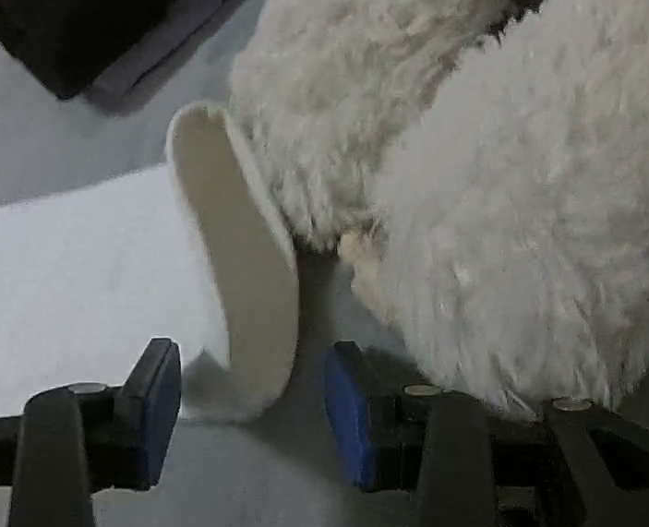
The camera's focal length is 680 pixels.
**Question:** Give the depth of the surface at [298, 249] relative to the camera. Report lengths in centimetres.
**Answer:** 18.9 centimetres

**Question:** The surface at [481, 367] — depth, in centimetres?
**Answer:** 12.0 centimetres

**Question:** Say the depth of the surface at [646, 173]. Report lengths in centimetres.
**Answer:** 11.4 centimetres

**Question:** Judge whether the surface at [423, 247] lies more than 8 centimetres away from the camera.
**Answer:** Yes

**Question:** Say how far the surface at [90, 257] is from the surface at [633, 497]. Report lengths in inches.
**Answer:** 8.0 inches

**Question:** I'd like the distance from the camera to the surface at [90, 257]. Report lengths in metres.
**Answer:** 0.232 metres

